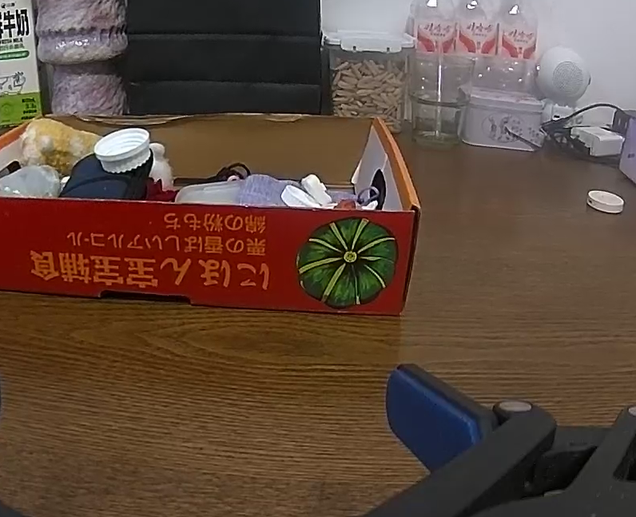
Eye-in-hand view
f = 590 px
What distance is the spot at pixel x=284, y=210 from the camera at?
33.6 centimetres
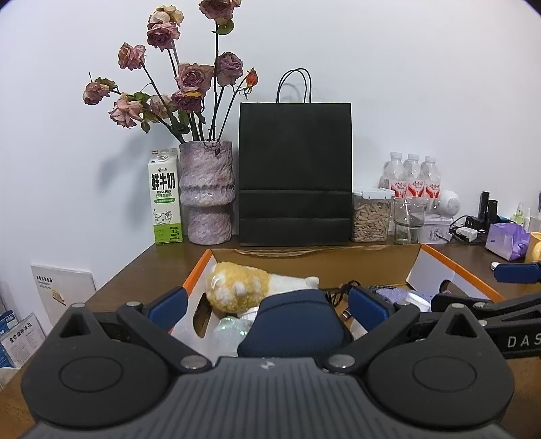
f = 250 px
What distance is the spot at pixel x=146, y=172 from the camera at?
66.2 centimetres
